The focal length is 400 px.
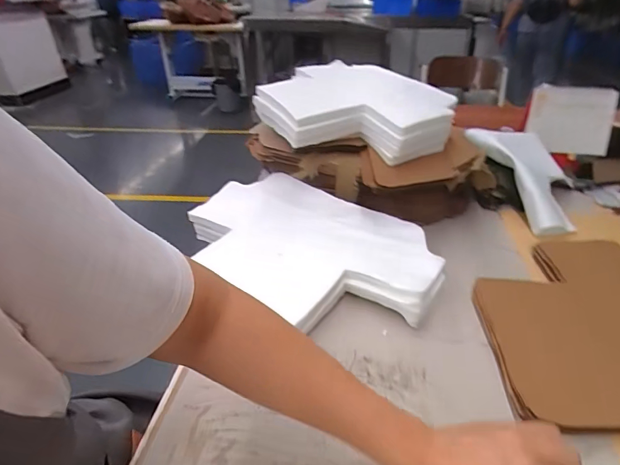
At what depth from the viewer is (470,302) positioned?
538 millimetres

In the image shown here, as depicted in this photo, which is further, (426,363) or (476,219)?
(476,219)

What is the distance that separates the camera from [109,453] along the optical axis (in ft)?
1.21

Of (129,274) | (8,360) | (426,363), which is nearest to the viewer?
(8,360)

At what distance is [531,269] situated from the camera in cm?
60.1

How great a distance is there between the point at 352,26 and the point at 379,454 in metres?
2.35

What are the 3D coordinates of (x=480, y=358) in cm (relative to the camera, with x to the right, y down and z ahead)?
(20.9, 15.4, 47.0)

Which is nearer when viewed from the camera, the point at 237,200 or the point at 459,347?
the point at 459,347

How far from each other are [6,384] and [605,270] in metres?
0.65

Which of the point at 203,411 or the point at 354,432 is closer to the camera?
the point at 354,432

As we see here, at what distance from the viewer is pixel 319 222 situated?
651 millimetres

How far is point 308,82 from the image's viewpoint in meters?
0.85

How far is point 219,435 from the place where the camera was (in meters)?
0.40

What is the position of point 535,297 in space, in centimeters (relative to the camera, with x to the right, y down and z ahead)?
(31.5, 9.0, 53.1)

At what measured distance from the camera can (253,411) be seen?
0.42 meters

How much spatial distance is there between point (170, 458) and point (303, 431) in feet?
0.40

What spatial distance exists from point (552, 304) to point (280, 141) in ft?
1.71

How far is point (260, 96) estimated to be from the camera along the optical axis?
2.614 ft

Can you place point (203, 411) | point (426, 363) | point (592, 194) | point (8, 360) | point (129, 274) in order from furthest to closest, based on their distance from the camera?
point (592, 194) > point (426, 363) > point (203, 411) > point (129, 274) > point (8, 360)

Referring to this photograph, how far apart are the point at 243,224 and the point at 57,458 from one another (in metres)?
0.46

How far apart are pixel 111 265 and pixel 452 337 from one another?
0.40 metres

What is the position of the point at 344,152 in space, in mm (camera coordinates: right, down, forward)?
(62, -143, 707)

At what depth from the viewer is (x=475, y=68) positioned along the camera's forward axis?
1808 mm
